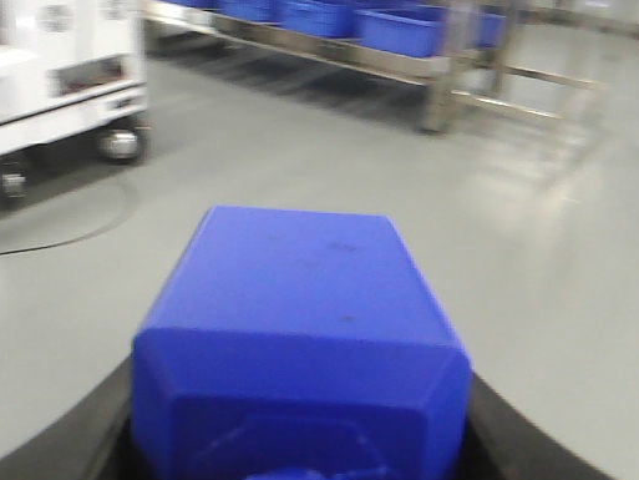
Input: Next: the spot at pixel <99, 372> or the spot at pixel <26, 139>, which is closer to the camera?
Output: The spot at pixel <99, 372>.
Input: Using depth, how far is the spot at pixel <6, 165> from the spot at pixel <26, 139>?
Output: About 0.12 m.
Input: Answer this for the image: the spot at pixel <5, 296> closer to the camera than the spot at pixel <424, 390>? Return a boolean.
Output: False
